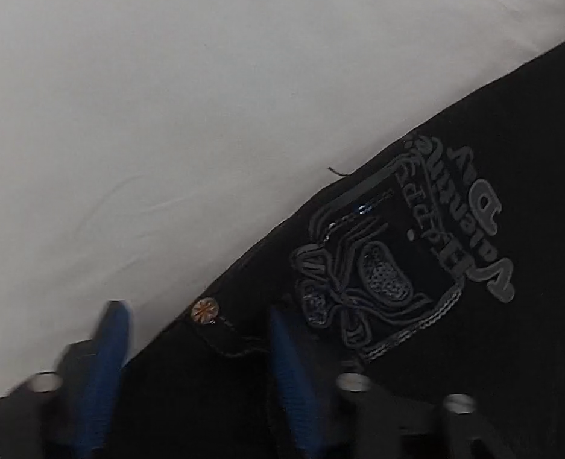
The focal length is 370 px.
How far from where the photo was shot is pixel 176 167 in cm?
19.2

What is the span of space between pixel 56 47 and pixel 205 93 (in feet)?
0.35

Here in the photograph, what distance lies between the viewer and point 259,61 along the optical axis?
0.690 feet

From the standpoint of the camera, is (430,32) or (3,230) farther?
(430,32)

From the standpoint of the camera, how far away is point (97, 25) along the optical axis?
19.4 cm

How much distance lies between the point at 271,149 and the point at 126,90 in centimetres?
9.1

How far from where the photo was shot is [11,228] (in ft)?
0.55

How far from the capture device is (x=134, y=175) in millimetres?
186

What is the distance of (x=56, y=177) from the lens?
0.574ft

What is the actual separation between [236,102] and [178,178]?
0.182 feet

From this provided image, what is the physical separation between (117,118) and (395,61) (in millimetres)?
183

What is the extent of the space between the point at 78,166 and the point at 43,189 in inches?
0.95

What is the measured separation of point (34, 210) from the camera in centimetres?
17.0

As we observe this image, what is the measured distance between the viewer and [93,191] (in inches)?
7.01

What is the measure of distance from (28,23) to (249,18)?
0.16m

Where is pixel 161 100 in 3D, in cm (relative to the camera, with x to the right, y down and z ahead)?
(-6.7, -7.4, 19.6)

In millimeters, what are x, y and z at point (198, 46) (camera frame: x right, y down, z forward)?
(-48, -112, 205)

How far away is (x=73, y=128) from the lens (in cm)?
18.1

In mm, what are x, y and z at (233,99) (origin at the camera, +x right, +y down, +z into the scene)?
(-26, -74, 204)
